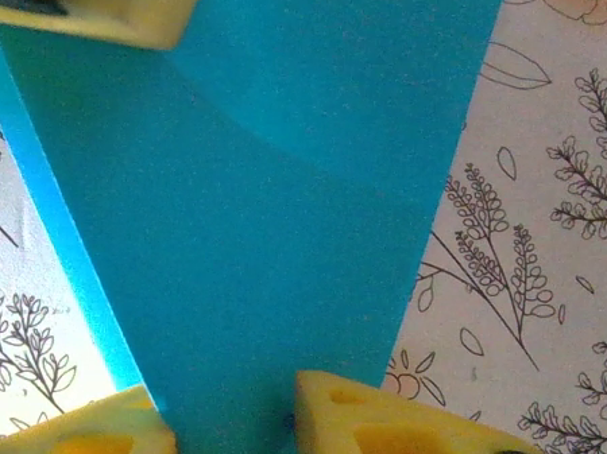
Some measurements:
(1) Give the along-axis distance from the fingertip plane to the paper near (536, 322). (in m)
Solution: In the gripper's forward direction, the gap from the tips to the paper near (536, 322) measures 0.015 metres.
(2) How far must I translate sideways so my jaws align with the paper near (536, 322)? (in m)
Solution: To be in line with the paper near (536, 322), the fingertips should slide 0.059 metres to the right.
